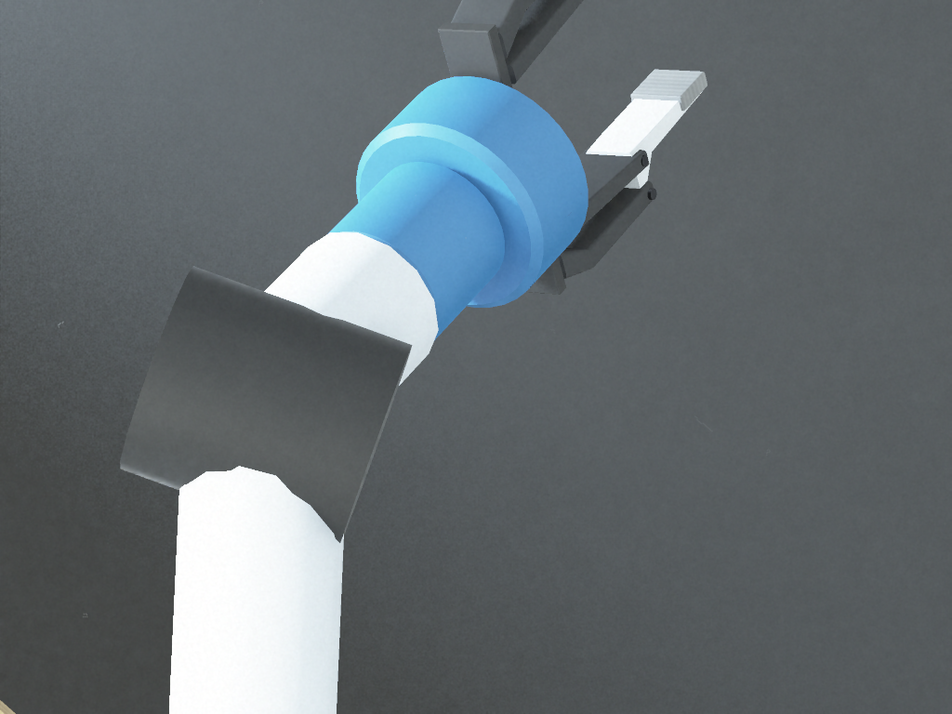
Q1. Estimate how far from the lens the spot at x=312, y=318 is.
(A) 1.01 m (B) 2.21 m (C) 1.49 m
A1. C

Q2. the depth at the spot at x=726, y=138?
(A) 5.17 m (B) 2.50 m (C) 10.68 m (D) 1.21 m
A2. B

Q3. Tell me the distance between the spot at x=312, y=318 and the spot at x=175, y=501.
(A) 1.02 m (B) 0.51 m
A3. A

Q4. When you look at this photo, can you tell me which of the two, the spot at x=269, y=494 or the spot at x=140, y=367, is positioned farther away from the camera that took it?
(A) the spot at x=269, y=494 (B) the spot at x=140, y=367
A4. B

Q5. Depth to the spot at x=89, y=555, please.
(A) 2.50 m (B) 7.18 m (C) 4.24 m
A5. A

